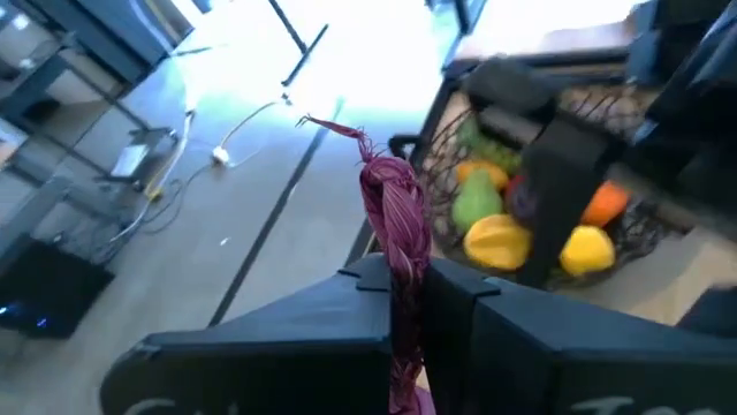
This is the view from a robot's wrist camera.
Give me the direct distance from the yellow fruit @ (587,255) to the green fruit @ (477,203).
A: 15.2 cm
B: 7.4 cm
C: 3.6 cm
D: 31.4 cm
A: 15.2 cm
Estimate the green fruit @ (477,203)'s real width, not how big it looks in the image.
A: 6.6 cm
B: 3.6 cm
A: 6.6 cm
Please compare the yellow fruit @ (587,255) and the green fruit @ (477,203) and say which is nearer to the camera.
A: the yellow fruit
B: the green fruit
A: the yellow fruit
